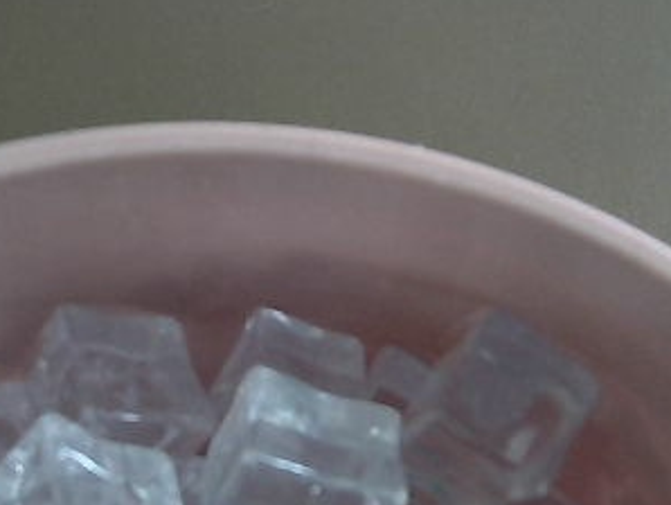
Operator: camera-to-point at [408, 343] minus camera-to-point at [181, 244] (metres)? Leave out the unit.
Robot: 0.027
Operator: camera-to-point at [251, 262] minus camera-to-point at [61, 143] (metres)? Leave out the unit.
Robot: 0.044
Operator: camera-to-point at [332, 269] minus camera-to-point at [336, 181] (metres)? Leave out the unit.
Robot: 0.035
Operator: Say the depth of the point at [593, 34]. Give it in metres. Leave out the unit.
Robot: 0.221
